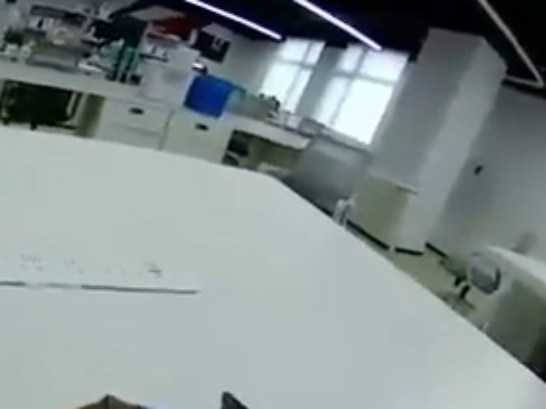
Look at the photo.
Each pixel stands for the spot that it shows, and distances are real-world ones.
> What's the spatial distance between the spot at (269, 361) and the spot at (161, 342)? Tell me briefly.
They're about 0.09m apart.
> What's the spatial distance between the spot at (525, 327) and the spot at (392, 379)? Tell me briefly.
They're about 2.13m apart.
> What's the spatial distance between the spot at (271, 161) and the spot at (440, 64)? Tell me briefly.
They're about 2.25m apart.
> please estimate depth for the spot at (525, 327)
Tell me briefly.
Around 1.94m.
